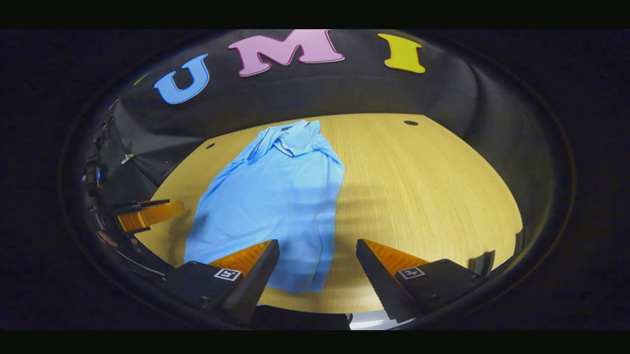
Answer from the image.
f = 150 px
camera-to-pixel (360, 106) distance: 0.527 metres
measured distance pixel (299, 191) to pixel (255, 88): 0.534 metres
estimated 3D distance, pixel (360, 106) to pixel (238, 115): 0.558 metres
how much farther pixel (299, 191) is than pixel (423, 231): 0.102 metres
depth of pixel (255, 110): 0.541 metres
